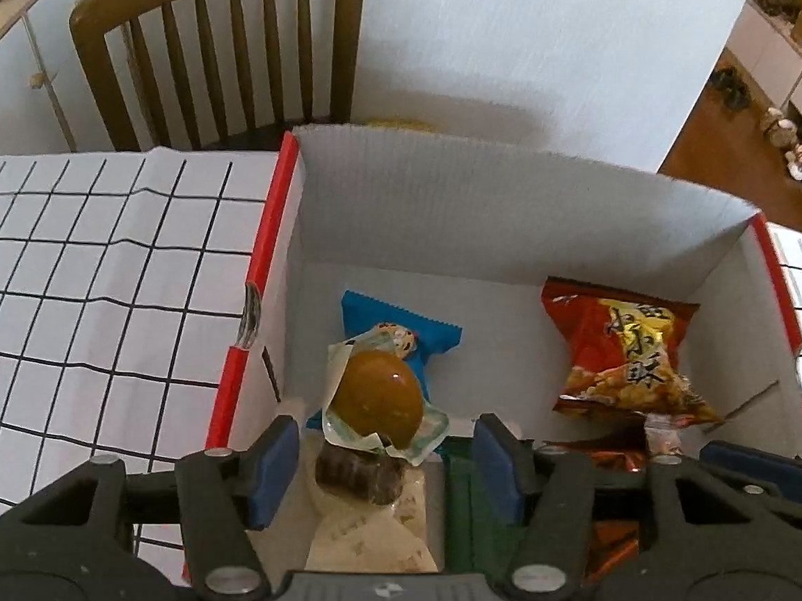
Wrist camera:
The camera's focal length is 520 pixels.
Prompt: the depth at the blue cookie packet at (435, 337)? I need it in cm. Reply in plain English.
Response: From where the picture was taken, the blue cookie packet at (435, 337) is about 28.4cm away.

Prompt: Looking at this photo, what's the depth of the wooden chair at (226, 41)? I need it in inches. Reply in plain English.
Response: From the viewpoint of this photo, the wooden chair at (226, 41) is 29.3in away.

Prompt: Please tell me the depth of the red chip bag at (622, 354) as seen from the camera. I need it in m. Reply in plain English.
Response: The z-distance from the camera to the red chip bag at (622, 354) is 0.262m.

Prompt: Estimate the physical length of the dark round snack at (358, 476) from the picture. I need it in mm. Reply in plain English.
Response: The estimated length of the dark round snack at (358, 476) is 39mm.

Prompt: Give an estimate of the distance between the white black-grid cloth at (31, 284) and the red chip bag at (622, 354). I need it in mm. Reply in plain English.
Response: Taking depth into account, the white black-grid cloth at (31, 284) and the red chip bag at (622, 354) are 386mm apart.

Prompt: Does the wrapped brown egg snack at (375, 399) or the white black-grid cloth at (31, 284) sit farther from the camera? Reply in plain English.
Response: Of the wrapped brown egg snack at (375, 399) and the white black-grid cloth at (31, 284), the camera is farther from the white black-grid cloth.

